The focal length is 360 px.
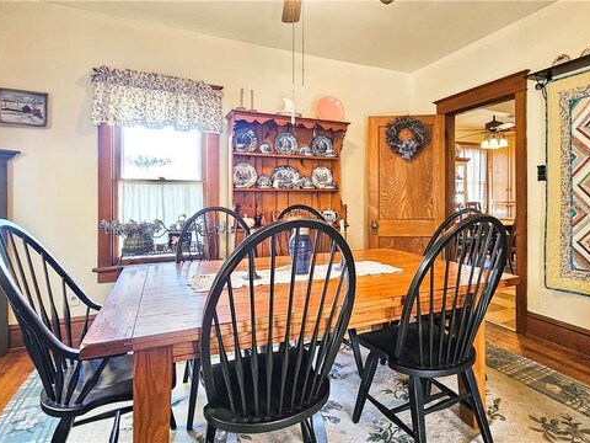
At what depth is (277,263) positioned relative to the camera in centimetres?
216

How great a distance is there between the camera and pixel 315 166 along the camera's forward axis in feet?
12.1

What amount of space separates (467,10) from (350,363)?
2.91 meters

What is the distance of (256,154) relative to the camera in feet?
10.9

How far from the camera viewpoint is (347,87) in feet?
12.7

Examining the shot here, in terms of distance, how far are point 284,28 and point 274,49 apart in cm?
41

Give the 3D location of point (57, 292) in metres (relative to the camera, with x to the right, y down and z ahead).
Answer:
(-1.92, 0.57, 3.03)

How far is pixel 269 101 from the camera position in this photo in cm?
356

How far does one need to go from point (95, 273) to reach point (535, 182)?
373 centimetres

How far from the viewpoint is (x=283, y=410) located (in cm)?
113

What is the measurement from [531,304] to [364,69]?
9.55 ft

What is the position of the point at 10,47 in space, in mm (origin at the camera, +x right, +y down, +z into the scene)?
(-2118, -1303, 2828)

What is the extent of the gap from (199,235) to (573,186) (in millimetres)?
2973

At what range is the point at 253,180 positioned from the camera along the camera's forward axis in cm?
340

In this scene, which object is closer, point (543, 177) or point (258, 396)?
point (258, 396)

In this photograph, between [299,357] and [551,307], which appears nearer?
[299,357]

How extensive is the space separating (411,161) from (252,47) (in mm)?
1972

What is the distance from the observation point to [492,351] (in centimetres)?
261

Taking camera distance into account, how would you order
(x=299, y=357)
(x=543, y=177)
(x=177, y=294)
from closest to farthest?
(x=299, y=357) → (x=177, y=294) → (x=543, y=177)

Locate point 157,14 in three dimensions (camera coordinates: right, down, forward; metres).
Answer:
(-1.11, -1.70, 3.01)

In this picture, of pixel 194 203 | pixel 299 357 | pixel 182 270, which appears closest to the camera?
pixel 299 357

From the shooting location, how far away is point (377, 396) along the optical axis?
6.70 feet

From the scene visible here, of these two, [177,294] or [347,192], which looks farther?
[347,192]
